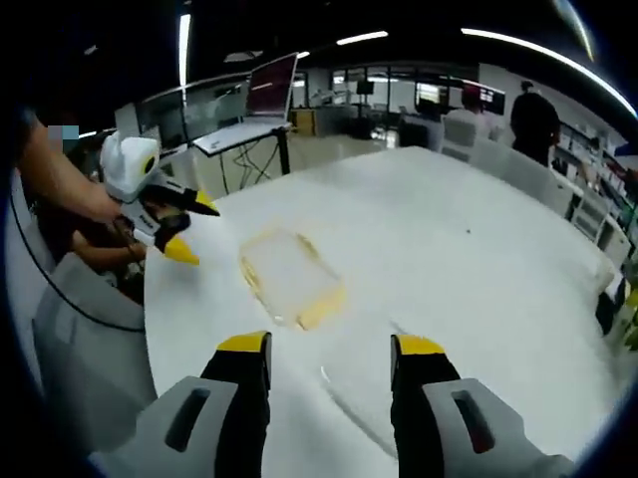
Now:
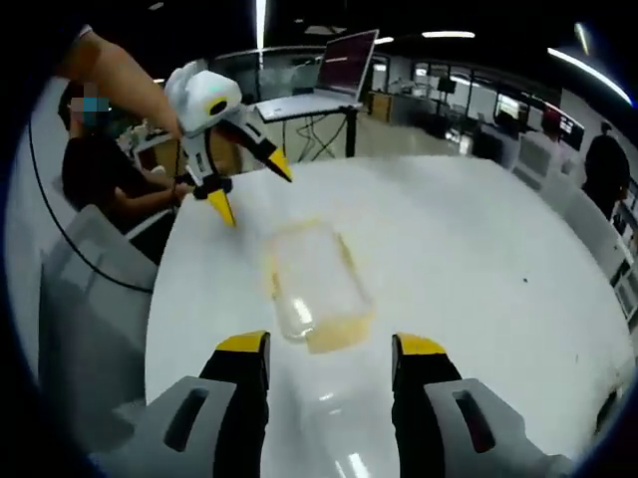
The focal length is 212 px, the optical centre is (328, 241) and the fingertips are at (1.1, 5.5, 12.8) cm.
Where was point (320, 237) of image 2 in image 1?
[283, 240]
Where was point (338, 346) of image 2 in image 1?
[321, 319]
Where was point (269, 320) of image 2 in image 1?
[259, 314]
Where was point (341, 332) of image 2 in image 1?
[320, 307]
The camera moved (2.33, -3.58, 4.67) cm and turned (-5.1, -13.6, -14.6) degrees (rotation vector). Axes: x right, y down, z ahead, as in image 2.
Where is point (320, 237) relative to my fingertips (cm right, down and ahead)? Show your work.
Match in image 1: (283, 240)
Lens distortion: small
Without the rotation = (283, 240) rotated by (5.1, 13.6, 14.6) degrees = (337, 217)
Shift in y = 217 - 237 = -20 px
Pixels from centre = 217 - 241 = -24 px
Depth = (focal length · move down - pixels from centre · move ahead) / shift = (212 · (-3.58) - (-24) · 4.67) / (-20) = (-758.96 - (-112.08)) / (-20) = -646.88 / (-20) = 32.3 cm
Right of the camera = (x - centre x) · depth / focal length = (320 - 328) · 32.3 / 212 = -1.2 cm
Down from the camera = (y - centre y) · depth / focal length = (237 - 241) · 32.3 / 212 = -0.6 cm
From the fingertips = (right, down, depth) - fingertips = (-1.2, -0.6, 32.3) - (1.1, 5.5, 12.8) = (-2.3, -6.1, 19.5) cm
Would the fingertips close on that exact spot? no
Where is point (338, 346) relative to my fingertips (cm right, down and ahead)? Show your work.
Match in image 1: (321, 319)
Lens distortion: too large to triangulate
Depth by eye ≈ 19.9 cm
Right of the camera ≈ 1.0 cm
Down from the camera ≈ 10.7 cm
From the fingertips = (right, down, depth) - fingertips = (1.0, 10.7, 19.9) - (1.1, 5.5, 12.8) = (-0.1, 5.2, 7.1) cm
Would the fingertips close on that exact spot? no
